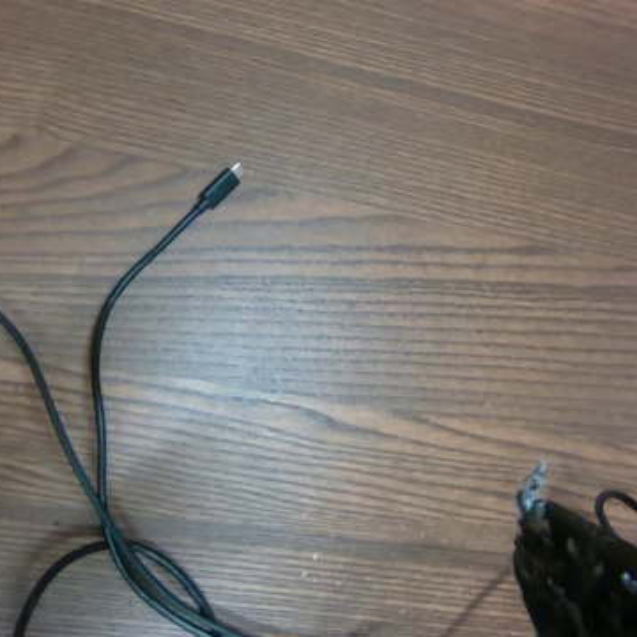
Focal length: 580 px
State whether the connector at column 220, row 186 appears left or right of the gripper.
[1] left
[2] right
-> [1] left
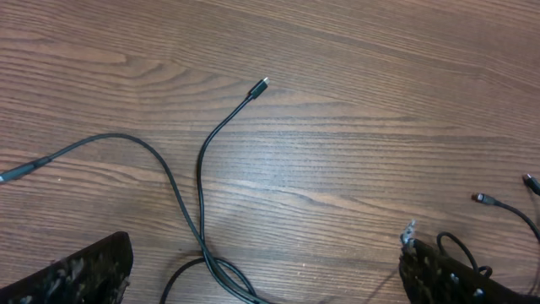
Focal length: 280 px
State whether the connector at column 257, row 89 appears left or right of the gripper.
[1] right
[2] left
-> [2] left
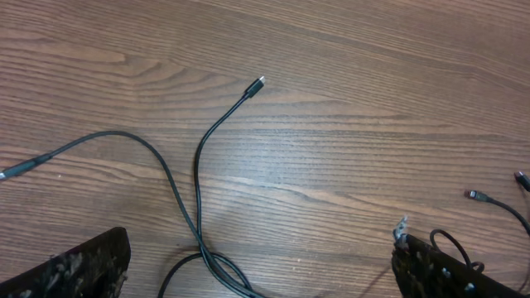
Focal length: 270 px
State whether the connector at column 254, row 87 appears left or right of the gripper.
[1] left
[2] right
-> [1] left
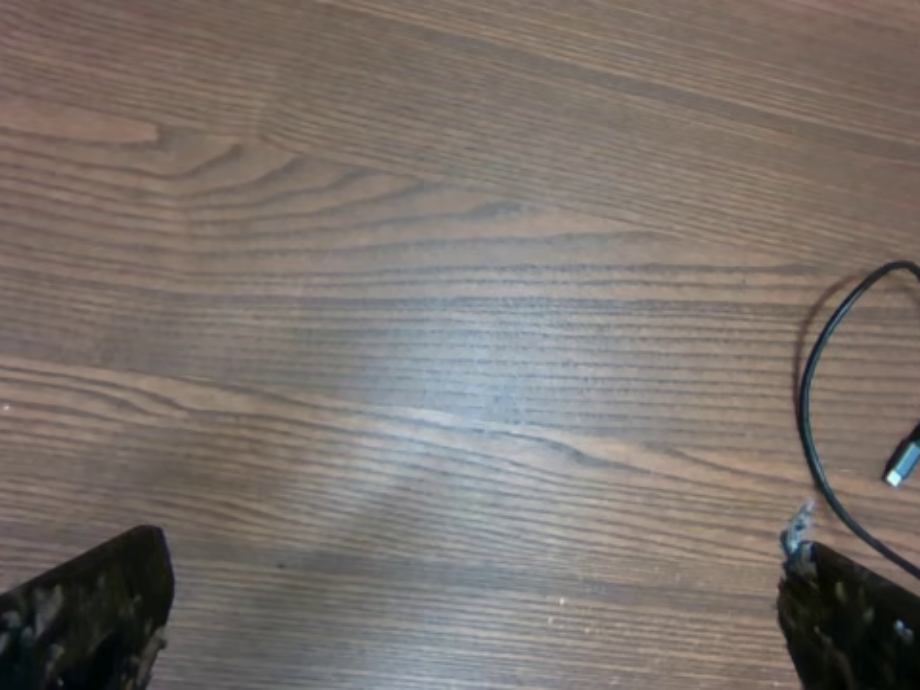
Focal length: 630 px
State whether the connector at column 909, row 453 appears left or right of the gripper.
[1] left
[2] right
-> [2] right
